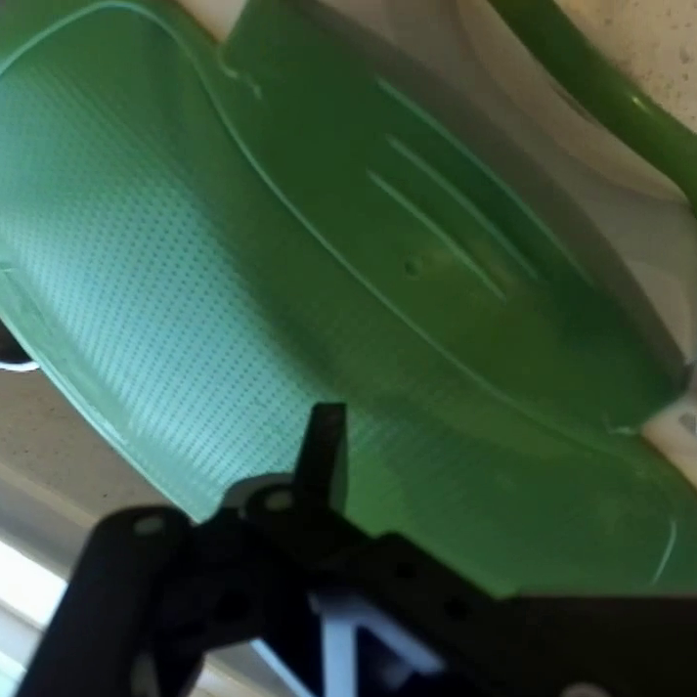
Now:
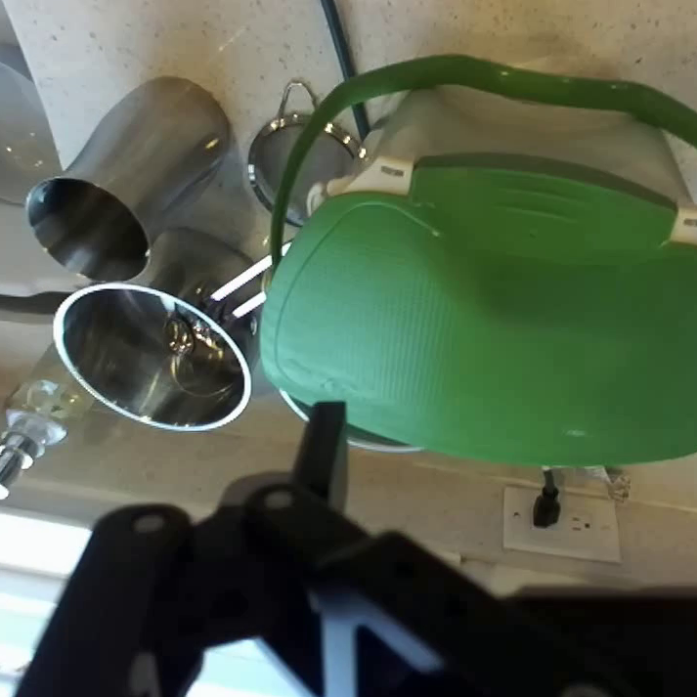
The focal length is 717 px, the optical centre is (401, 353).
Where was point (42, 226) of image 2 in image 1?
out of view
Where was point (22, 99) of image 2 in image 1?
out of view
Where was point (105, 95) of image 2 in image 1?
out of view
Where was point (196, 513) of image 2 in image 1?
[4, 477]
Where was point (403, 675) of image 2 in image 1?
on the gripper
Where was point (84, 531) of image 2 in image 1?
out of view
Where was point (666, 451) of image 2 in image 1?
hidden
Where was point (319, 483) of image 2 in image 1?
on the gripper
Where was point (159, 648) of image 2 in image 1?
on the gripper
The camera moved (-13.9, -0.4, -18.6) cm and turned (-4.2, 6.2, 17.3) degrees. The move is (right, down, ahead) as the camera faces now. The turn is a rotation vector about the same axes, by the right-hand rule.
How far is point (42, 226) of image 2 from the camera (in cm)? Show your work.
Same point in image 1: out of view, so can't triangulate
Depth ≈ 46.8 cm
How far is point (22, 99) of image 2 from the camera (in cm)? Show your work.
Same point in image 1: out of view, so can't triangulate
Depth ≈ 80.8 cm
